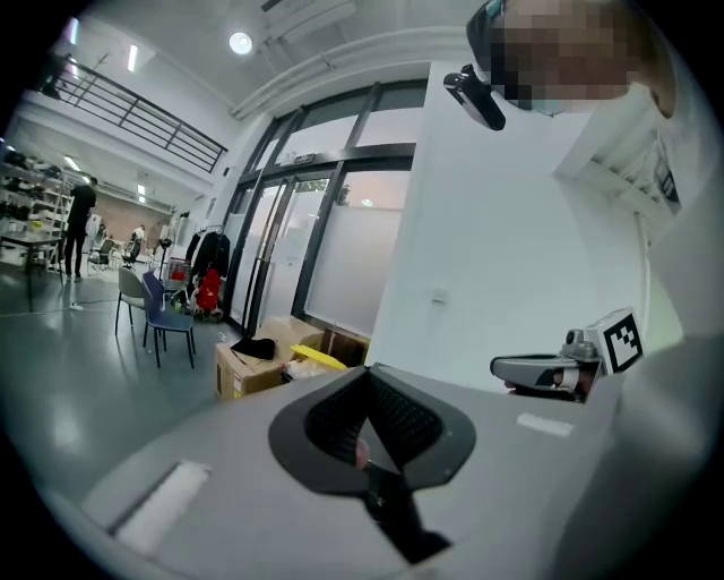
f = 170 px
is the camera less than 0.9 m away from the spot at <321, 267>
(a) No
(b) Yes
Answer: a
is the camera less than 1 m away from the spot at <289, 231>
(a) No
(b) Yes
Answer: a
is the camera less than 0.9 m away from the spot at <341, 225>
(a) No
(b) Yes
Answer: a
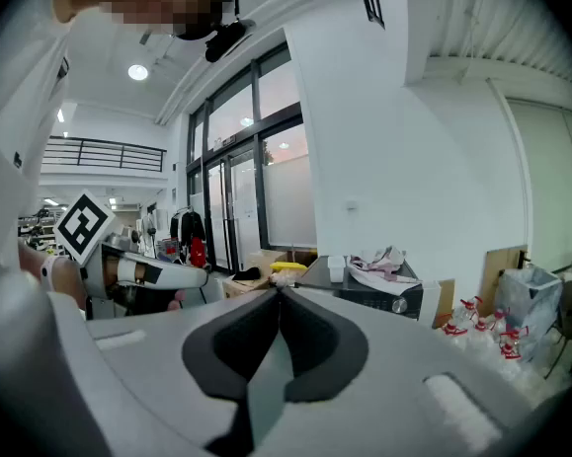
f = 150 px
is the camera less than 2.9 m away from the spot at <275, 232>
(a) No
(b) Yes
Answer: b
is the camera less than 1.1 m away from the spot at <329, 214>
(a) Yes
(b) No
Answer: b
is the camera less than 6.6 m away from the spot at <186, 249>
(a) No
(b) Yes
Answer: b
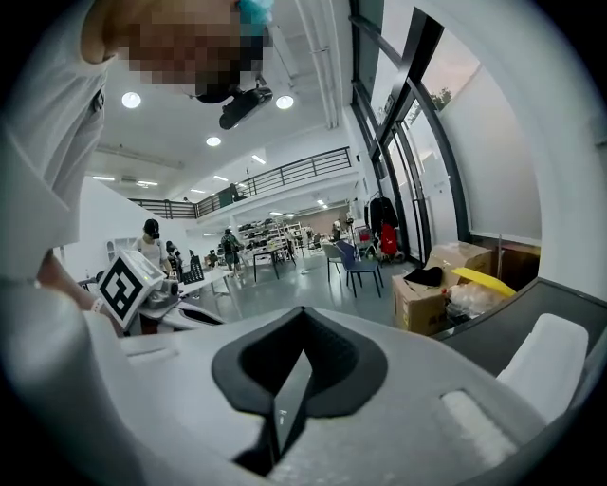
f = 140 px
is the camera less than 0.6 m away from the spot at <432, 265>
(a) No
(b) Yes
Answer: a
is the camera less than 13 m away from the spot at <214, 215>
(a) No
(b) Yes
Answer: b
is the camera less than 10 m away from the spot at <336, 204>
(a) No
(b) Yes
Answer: b
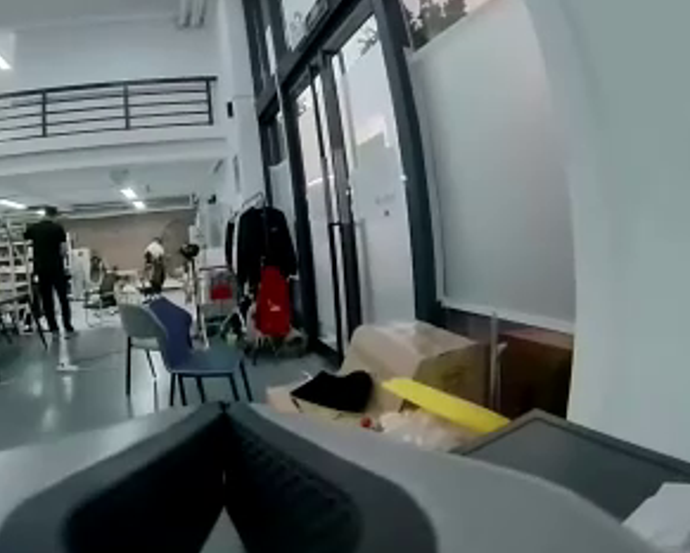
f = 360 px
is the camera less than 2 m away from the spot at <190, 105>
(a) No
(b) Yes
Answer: a
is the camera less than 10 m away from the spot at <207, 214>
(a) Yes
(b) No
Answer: a
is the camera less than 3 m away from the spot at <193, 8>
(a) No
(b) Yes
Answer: a
